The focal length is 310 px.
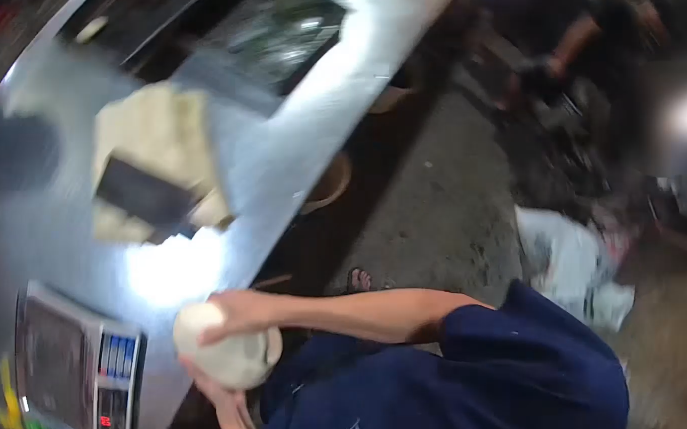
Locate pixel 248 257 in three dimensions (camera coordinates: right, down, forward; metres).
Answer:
(-0.202, 0.091, 0.631)

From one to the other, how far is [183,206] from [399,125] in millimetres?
1394

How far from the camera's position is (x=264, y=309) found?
399mm

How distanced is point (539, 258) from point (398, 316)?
1480 millimetres

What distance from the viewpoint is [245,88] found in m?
0.678

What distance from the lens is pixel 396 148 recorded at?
1.679 m

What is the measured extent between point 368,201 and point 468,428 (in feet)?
4.881

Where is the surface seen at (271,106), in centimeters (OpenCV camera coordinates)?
(-16.6, -25.9, 68.9)

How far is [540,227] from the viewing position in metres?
1.530

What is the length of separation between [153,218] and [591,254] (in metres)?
2.135

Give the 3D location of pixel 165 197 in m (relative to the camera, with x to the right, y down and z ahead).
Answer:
(-0.337, -0.038, 0.519)

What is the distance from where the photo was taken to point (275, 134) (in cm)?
68.5

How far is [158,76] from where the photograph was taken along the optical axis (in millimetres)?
593

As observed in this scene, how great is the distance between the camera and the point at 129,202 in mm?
493

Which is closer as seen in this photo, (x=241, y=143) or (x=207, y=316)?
(x=207, y=316)

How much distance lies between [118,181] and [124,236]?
0.378 feet

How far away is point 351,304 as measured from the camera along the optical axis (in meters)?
0.390

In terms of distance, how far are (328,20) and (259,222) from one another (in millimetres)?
612

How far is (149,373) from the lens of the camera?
0.511m
